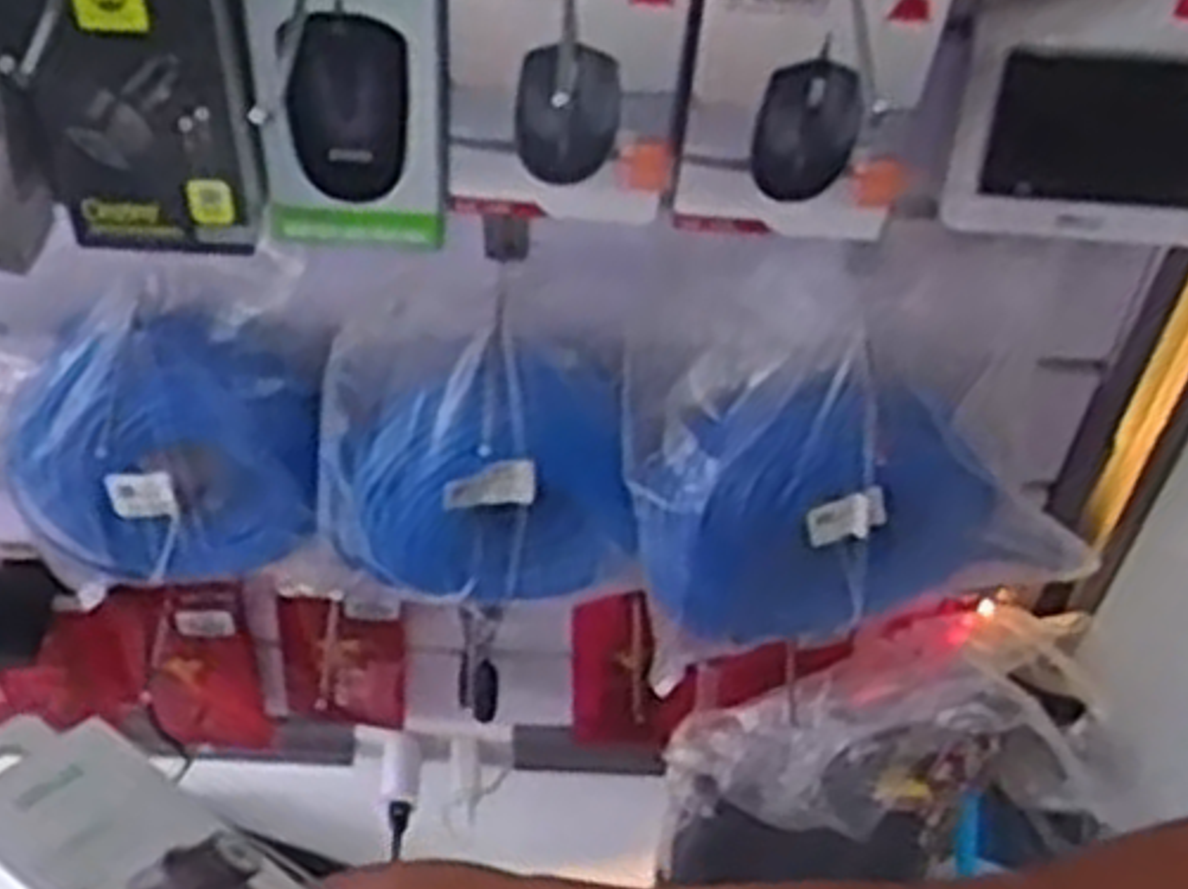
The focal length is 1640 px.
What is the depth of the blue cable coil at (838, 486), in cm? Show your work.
Edge pixels: (634, 504), (999, 504)
Physical size ≈ 19.6 cm
Size in the image = 999 − 634 = 365 px
Distance from the camera = focal length × physical size / size in the image = 1640 × 19.6 / 365 = 88.1 cm
